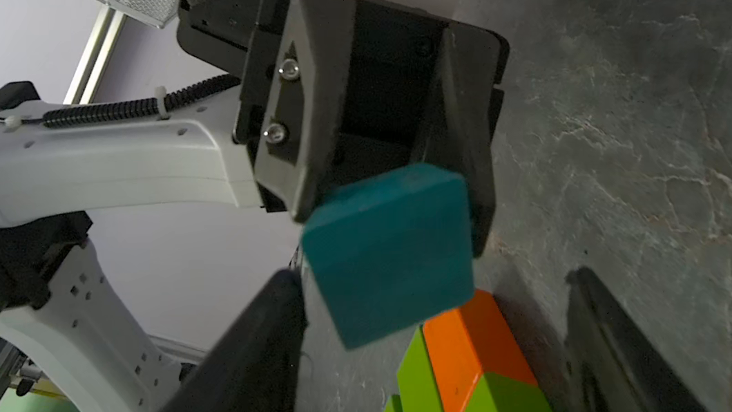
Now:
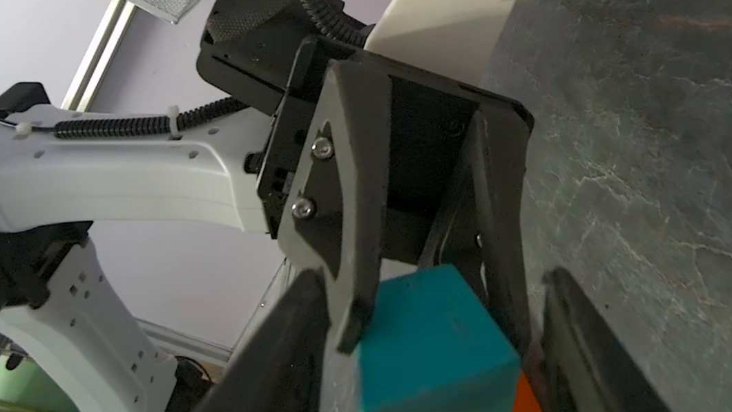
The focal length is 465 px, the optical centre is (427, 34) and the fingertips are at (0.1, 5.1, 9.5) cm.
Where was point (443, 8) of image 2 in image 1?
out of view
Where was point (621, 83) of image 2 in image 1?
[594, 37]
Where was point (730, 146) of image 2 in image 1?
[696, 77]
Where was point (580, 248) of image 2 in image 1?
[560, 200]
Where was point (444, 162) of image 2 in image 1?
[419, 92]
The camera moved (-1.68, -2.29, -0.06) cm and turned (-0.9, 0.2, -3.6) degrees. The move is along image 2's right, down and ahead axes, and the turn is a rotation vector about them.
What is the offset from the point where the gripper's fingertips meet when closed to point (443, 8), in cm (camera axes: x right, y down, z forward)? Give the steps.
Match in image 1: out of view, so can't triangulate
Depth by eye ≈ 15.8 cm
Right of the camera = (x - centre x) * depth / focal length = (443 - 427) * 15.8 / 465 = 0.5 cm
Down from the camera = (y - centre y) * depth / focal length = (8 - 34) * 15.8 / 465 = -0.9 cm
From the fingertips = (right, down, depth) - fingertips = (0.5, -0.9, 15.8) - (0.1, 5.1, 9.5) = (0.4, -6.0, 6.3) cm
Between the fingers? no
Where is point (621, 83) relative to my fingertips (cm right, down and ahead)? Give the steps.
Match in image 1: (594, 37)
Lens distortion: small, but non-square pixels can throw off triangulation
Depth by eye ≈ 26.9 cm
Right of the camera ≈ 11.2 cm
Down from the camera ≈ 2.6 cm
From the fingertips = (right, down, depth) - fingertips = (11.2, 2.6, 26.9) - (0.1, 5.1, 9.5) = (11.1, -2.5, 17.4) cm
Between the fingers? no
